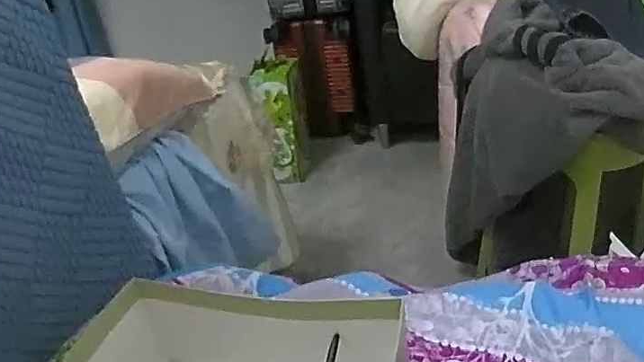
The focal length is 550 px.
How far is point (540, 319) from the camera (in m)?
0.486
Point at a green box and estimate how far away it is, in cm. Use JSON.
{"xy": [276, 84], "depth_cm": 149.6}
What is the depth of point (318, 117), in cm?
183.5
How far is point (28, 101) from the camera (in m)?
0.428
